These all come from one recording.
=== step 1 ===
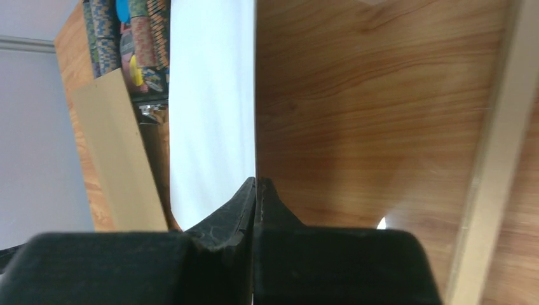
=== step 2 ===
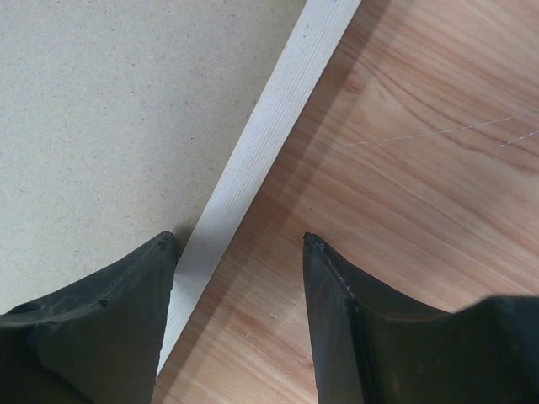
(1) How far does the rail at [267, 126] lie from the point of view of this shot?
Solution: approximately 13.7 centimeters
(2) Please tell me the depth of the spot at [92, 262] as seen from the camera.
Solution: approximately 16.7 centimeters
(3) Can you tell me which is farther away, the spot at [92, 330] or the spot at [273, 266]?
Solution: the spot at [273, 266]
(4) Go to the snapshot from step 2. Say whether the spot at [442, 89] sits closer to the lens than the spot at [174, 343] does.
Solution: yes
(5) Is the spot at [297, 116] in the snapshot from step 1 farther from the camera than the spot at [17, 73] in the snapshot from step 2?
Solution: yes
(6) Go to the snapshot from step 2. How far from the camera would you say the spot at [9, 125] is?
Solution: approximately 15.1 centimeters
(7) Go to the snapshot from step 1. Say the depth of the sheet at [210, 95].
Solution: approximately 25.4 centimeters
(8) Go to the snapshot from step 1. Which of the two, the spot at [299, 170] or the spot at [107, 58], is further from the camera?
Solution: the spot at [107, 58]
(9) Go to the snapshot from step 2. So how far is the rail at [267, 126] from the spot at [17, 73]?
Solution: approximately 10.9 centimeters
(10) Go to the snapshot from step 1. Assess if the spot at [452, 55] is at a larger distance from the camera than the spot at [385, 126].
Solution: no
